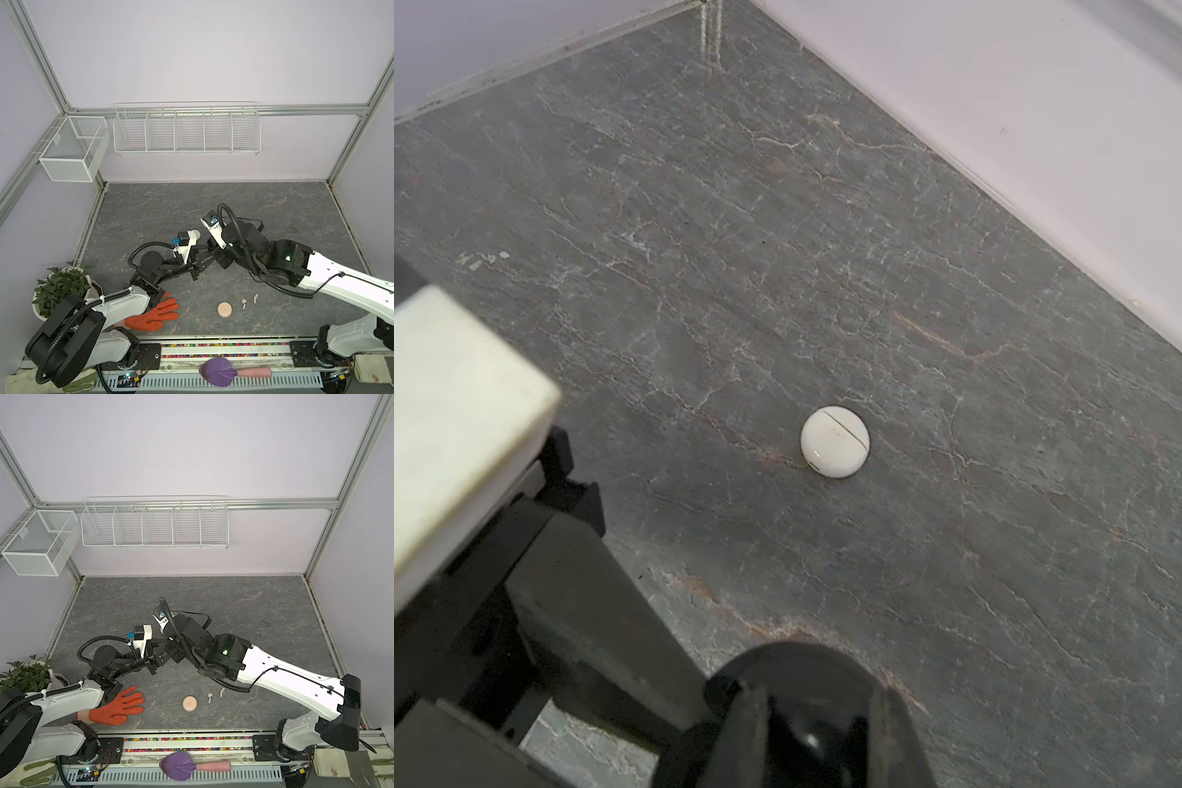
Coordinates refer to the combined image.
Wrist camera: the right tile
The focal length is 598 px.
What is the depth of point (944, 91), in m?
0.618
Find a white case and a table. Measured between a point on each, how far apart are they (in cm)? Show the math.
White case: pixel (836, 444), depth ≈ 42.5 cm
Table: pixel (1149, 519), depth ≈ 47.0 cm
Offset across the image ≈ 25.5 cm
Depth offset = 47.0 − 42.5 = 4.5 cm
Straight-line distance = √(offset across the image² + depth offset²) = √(25.5² + 4.5²) = 25.9 cm
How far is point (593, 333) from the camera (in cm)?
45.0
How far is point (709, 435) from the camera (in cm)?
43.0
